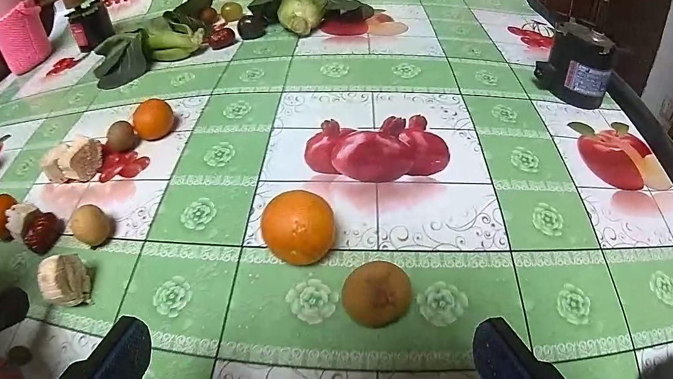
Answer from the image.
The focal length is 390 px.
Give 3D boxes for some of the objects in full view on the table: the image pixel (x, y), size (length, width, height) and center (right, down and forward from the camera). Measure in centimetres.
1. brown kiwi fruit: [375, 294], [2.8, 2.2, 1.7], [1.7, 4.5, 15.5] cm
2. orange fruit: [297, 226], [3.1, 2.4, 2.9], [-1.6, 2.0, 17.3] cm

